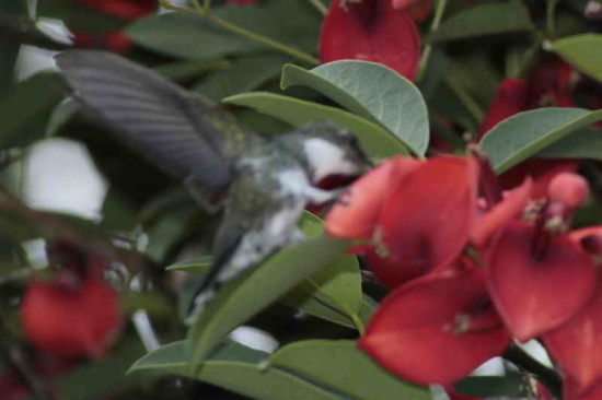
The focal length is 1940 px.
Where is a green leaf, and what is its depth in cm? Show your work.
Location: (322, 113)
Edge pixels: (223, 100), (405, 150)
Size in pixels = √((405 − 223)² + (150 − 100)²) = 189 px
Actual size ≈ 4.8 cm
Distance = focal length × actual size ÷ size in pixels = 1940 × 4.8 ÷ 189 = 49.3 cm
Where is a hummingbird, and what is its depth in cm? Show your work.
Location: (216, 157)
Edge pixels: (56, 57), (301, 212)
Size in pixels = √((301 − 56)² + (212 − 57)²) = 290 px
Actual size ≈ 7.6 cm
Distance = focal length × actual size ÷ size in pixels = 1940 × 7.6 ÷ 290 = 50.8 cm
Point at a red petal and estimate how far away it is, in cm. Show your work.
Location: (436, 329)
Edge pixels: (360, 348), (495, 314)
Size in pixels = √((495 − 360)² + (348 − 314)²) = 139 px
Actual size ≈ 3.3 cm
Distance = focal length × actual size ÷ size in pixels = 1940 × 3.3 ÷ 139 = 46.1 cm
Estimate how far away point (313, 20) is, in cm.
71.7
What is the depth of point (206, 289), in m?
0.491
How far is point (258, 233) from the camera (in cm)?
49.3
